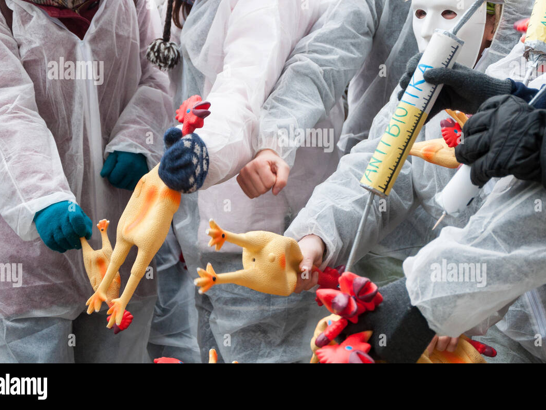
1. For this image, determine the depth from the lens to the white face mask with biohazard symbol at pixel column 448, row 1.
About 6.6 ft from the camera.
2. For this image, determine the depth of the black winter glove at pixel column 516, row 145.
About 5.3 ft from the camera.
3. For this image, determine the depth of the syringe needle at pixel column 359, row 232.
About 6.1 ft from the camera.
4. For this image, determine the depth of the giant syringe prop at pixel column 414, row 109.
About 5.9 ft from the camera.
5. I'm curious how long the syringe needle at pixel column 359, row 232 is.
It comes to about 0.5 ft.
